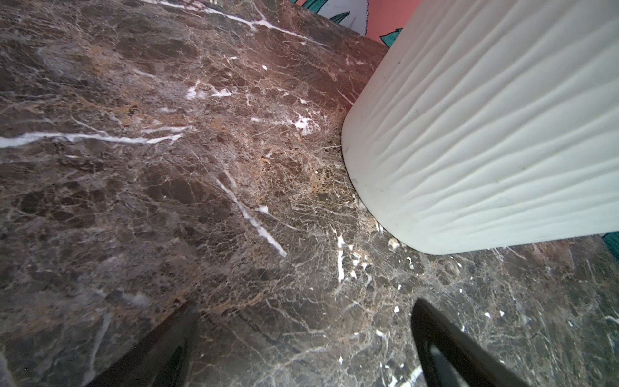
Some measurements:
The depth of the point at (150,161) is 0.17 m.
The depth of the point at (501,226) is 0.16 m.
The depth of the point at (376,219) is 0.24 m.
The depth of the point at (453,372) is 0.08 m.
